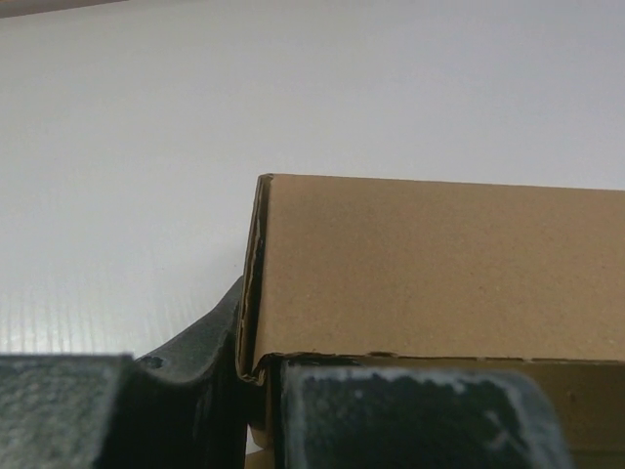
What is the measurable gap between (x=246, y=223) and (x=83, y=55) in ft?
0.550

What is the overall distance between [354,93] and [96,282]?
185 mm

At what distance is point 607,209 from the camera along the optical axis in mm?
114

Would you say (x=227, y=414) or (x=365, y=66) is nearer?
(x=227, y=414)

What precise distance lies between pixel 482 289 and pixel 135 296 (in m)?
0.143

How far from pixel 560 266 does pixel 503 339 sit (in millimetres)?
27

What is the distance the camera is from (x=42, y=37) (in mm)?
264

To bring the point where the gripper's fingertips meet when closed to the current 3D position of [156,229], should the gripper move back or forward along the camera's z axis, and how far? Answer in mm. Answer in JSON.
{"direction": "forward", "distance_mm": 49}

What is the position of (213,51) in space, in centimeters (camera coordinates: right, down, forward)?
(-6.6, -12.1, 27.3)

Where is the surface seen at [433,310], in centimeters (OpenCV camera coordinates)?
(2.4, 1.5, 8.8)

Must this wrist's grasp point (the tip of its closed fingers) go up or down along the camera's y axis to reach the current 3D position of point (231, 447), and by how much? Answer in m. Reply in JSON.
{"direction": "down", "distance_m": 0.023}

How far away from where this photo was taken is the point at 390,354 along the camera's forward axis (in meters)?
0.080

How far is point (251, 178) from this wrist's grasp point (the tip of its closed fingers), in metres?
0.087

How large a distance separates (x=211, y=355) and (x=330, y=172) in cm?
16.1

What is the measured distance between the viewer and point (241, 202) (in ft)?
0.692

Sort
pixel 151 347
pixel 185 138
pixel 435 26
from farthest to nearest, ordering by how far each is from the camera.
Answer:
1. pixel 435 26
2. pixel 185 138
3. pixel 151 347

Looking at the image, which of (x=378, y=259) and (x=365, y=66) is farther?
(x=365, y=66)

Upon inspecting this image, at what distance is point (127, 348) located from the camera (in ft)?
0.544

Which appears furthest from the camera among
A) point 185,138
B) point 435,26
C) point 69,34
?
point 435,26

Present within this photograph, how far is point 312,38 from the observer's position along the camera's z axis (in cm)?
29.2

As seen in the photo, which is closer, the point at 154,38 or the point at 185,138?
the point at 185,138

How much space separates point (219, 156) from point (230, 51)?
93mm

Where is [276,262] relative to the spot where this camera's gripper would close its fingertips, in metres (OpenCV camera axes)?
(0.010, -0.012, -0.057)

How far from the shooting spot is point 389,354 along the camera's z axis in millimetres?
80

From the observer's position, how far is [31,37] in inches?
10.35

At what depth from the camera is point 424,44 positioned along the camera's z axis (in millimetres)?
300

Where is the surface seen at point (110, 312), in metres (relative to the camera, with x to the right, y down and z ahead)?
(-0.086, 0.033, 0.173)
